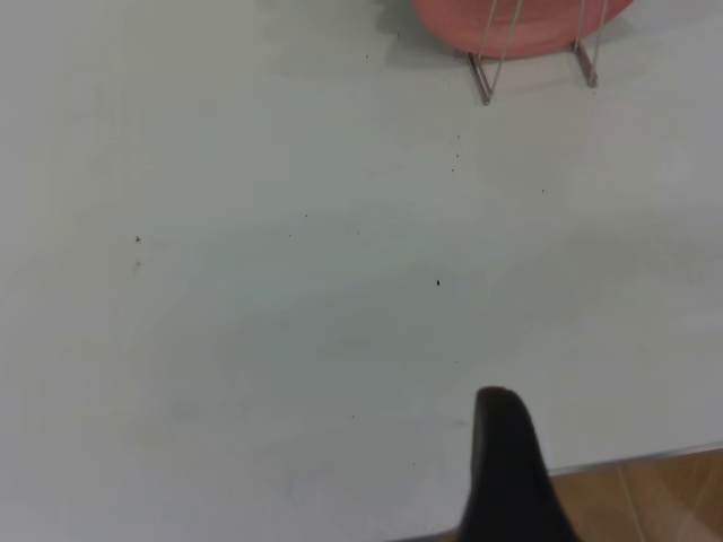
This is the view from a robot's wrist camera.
From the camera, how far is the pink plate near <519, 27>? Report lengths in cm. A rough figure will do. Answer: Estimated at 55 centimeters.
Is the spot at pixel <360, 58> nearer than 97 centimeters to the camera or not? Answer: yes
Please report the distance between the lens and the rack near <481, 81>. Report lengths in cm. A rough figure will do. Answer: It's about 55 centimeters away.
Tell me how far it is between the rack near <481, 81> and the pink plate near <519, 27>. Report lengths in cm. A rough figure will do. Answer: About 5 centimeters.
